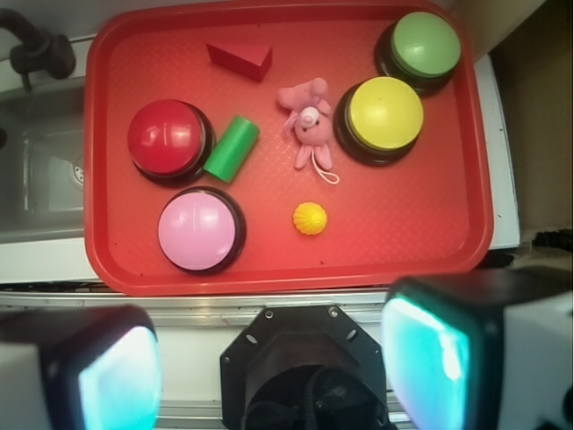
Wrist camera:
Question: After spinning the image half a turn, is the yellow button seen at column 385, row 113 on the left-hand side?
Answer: Yes

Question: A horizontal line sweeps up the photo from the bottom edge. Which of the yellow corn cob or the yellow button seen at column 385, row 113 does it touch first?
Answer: The yellow corn cob

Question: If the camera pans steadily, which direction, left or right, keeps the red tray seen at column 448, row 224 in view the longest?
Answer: Right

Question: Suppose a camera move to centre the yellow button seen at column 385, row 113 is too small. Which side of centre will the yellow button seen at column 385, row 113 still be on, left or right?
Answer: Right

